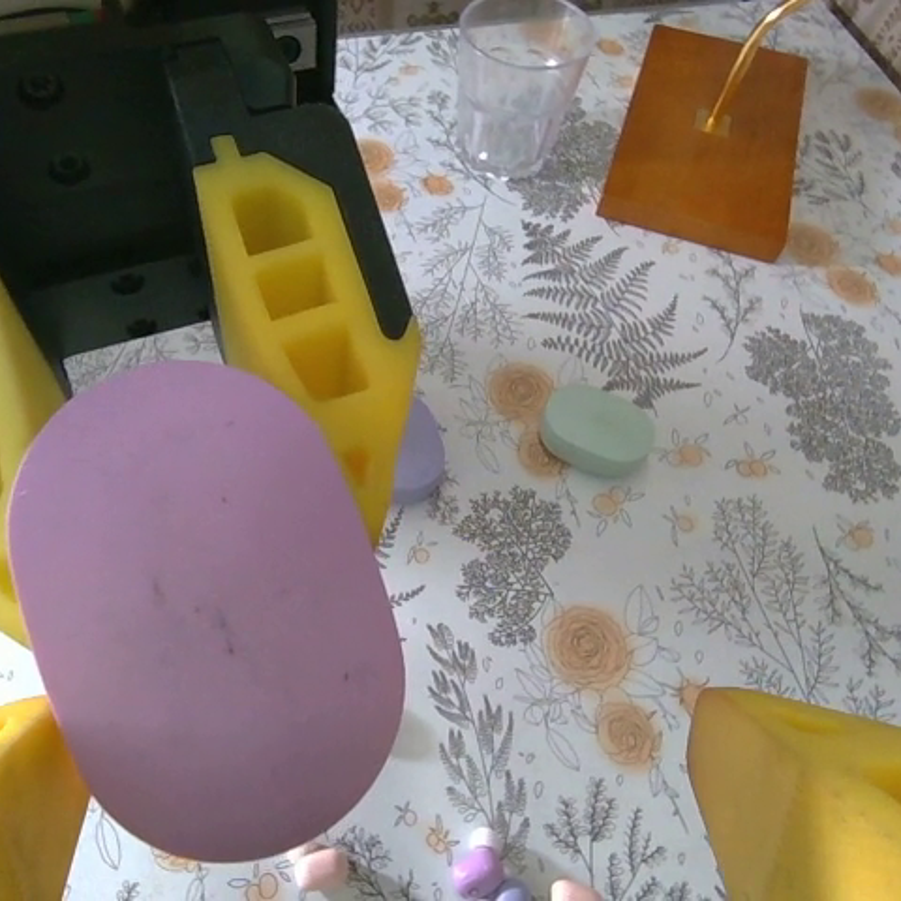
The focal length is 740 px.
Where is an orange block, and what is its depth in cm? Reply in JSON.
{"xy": [714, 132], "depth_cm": 51.7}
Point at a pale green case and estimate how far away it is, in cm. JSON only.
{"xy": [597, 430], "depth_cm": 38.2}
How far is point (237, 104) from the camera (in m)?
0.111
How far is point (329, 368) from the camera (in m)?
0.112
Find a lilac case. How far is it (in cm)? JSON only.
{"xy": [419, 451], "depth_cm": 37.3}
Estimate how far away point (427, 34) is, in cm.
59.2
